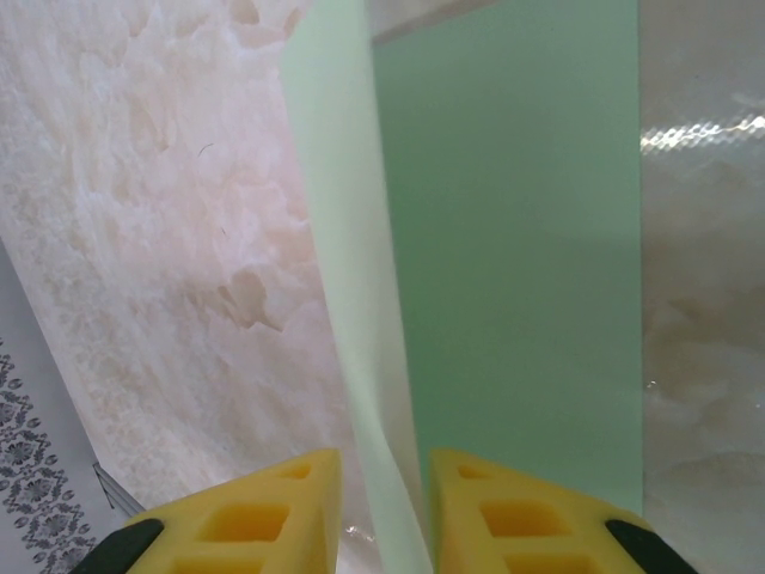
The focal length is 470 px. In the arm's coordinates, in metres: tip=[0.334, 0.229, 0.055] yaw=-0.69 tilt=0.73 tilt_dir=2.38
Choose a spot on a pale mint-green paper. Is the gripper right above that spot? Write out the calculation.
Pale mint-green paper: at (328, 59)
Going straight down, the gripper lands at: (499, 374)
Error right in the picture ≈ -0.059 m
Error up in the picture ≈ 0.077 m
Picture right, in the arm's axes = (cos(yaw), sin(yaw)) = (cos(-0.69), sin(-0.69)) = (0.771, -0.637)
Picture up, in the arm's axes = (-sin(yaw), cos(yaw)) = (0.637, 0.771)
Move = error right × picture right + error up × picture up = -0.059 × (0.771, -0.637) + 0.077 × (0.637, 0.771) = (0.004, 0.097) m
New position = tip + move = (0.334, 0.229) + (0.004, 0.097) = (0.338, 0.326) m
Distance to move = √(0.004² + 0.097²) = 0.097 m
Lined up (within 0.02 m)? 0.097 ≥ 0.02, so no
